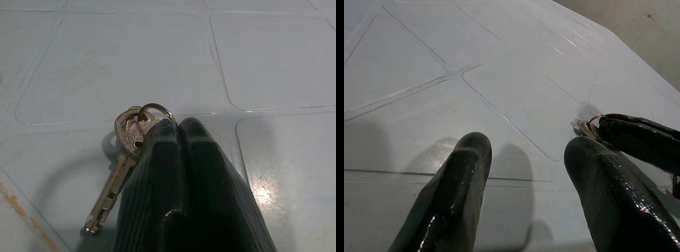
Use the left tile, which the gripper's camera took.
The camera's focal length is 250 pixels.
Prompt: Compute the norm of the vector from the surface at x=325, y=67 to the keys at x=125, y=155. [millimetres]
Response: 152 mm

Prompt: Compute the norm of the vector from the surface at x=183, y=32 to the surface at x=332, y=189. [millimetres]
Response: 137 mm

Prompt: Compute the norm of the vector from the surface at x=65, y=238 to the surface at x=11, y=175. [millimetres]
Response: 39 mm

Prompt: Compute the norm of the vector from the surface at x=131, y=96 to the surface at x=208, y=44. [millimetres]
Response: 76 mm

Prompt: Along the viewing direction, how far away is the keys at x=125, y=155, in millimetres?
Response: 103 mm

